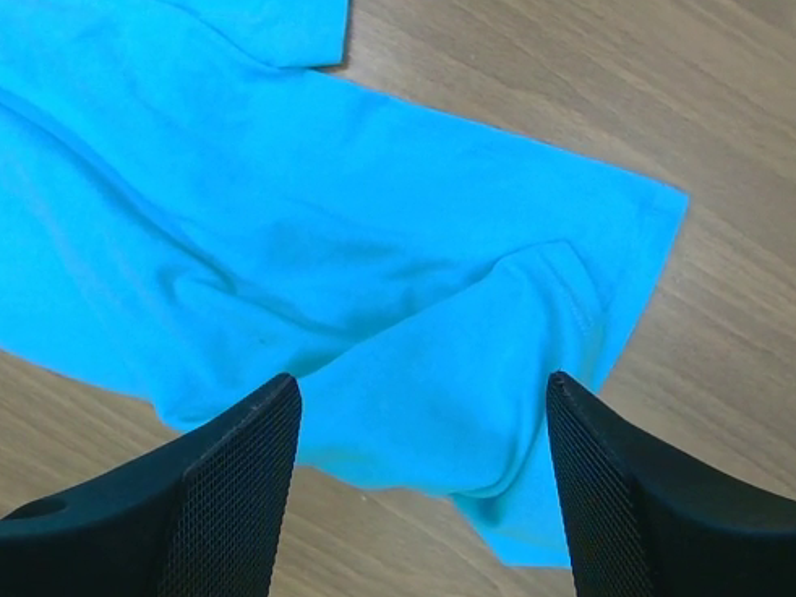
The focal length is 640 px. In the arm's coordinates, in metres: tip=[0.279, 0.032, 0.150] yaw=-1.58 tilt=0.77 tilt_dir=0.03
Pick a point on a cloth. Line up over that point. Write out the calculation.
Cloth: pixel (175, 218)
Where the gripper would land: (442, 321)
Error right in the picture ≈ -0.118 m
Error up in the picture ≈ 0.046 m
Picture right, in the arm's axes = (cos(yaw), sin(yaw)) = (cos(-1.58), sin(-1.58)) = (-0.009, -1.000)
Picture up, in the arm's axes = (-sin(yaw), cos(yaw)) = (1.000, -0.009)
Move = error right × picture right + error up × picture up = -0.118 × (-0.009, -1.000) + 0.046 × (1.000, -0.009) = (0.047, 0.118) m
Target = tip + move = (0.279, 0.032) + (0.047, 0.118) = (0.326, 0.150) m
Distance to move = √(0.047² + 0.118²) = 0.127 m
Already lined up (within 0.02 m)? 0.127 ≥ 0.02, so no
